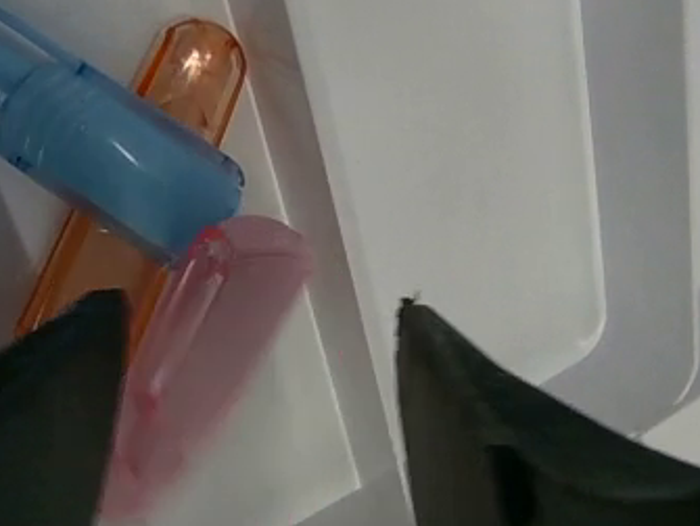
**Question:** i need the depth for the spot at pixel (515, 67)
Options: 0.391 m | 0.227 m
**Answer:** 0.227 m

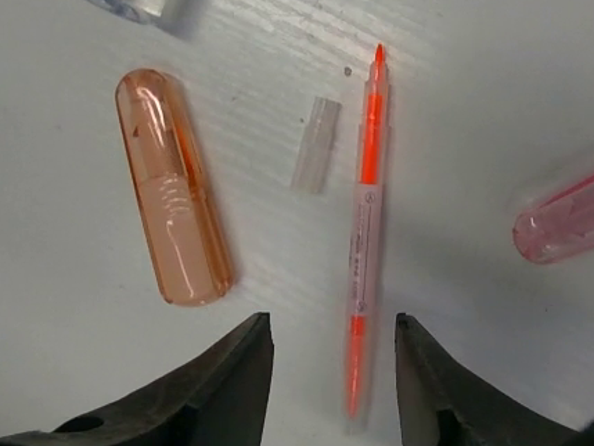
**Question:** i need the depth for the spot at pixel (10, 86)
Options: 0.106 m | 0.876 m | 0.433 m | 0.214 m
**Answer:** 0.214 m

